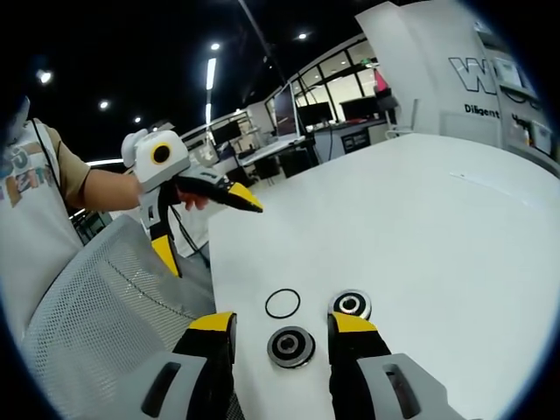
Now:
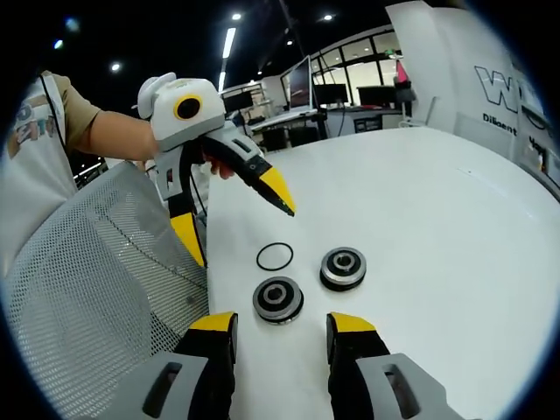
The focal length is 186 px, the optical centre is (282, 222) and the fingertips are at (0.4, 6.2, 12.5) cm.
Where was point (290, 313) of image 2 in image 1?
[303, 360]
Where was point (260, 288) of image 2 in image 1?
[273, 338]
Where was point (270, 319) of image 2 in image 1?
[285, 366]
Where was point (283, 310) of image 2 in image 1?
[296, 358]
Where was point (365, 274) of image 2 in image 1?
[370, 312]
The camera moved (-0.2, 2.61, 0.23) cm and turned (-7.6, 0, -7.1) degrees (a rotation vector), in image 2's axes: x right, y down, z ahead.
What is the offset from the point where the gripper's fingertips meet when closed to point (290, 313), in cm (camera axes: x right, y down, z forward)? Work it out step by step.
In image 1: (303, 360)
Lens distortion: too large to triangulate
Depth by eye ≈ 13.5 cm
Right of the camera ≈ 0.7 cm
Down from the camera ≈ 7.3 cm
From the fingertips = (right, down, depth) - fingertips = (0.7, 7.3, 13.5) - (0.4, 6.2, 12.5) = (0.3, 1.1, 1.0) cm
Is that point where the fingertips would close? maybe
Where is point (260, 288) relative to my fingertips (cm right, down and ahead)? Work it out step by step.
In image 1: (273, 338)
Lens distortion: too large to triangulate
Depth by eye ≈ 15.6 cm
Right of the camera ≈ -1.9 cm
Down from the camera ≈ 5.8 cm
From the fingertips = (right, down, depth) - fingertips = (-1.9, 5.8, 15.6) - (0.4, 6.2, 12.5) = (-2.3, -0.4, 3.1) cm
Is that point where the fingertips would close? no
